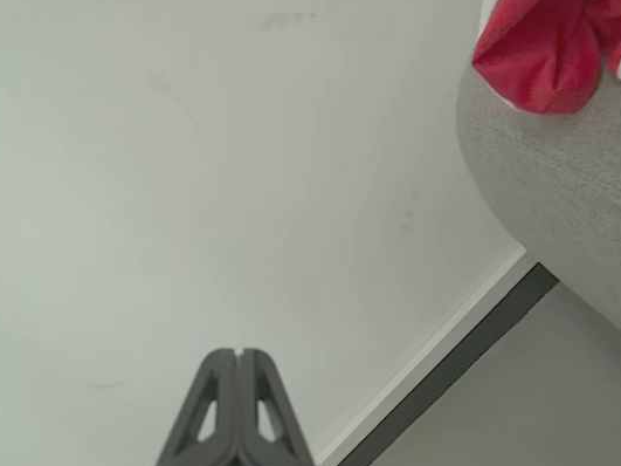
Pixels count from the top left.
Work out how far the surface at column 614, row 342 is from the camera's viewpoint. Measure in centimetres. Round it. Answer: 61 cm, roughly.
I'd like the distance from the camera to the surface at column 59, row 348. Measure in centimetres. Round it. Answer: Looks like 60 cm.
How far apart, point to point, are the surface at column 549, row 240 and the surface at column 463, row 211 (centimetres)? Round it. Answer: Close to 28 cm.
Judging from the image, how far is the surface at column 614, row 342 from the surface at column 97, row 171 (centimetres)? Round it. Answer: It's about 55 cm.
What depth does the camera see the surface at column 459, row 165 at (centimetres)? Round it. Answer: 62 cm from the camera.
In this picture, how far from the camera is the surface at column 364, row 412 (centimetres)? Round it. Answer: About 72 cm from the camera.
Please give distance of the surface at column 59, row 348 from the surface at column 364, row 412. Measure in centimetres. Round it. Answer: 39 cm or so.
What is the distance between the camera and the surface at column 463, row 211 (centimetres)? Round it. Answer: Roughly 64 cm.
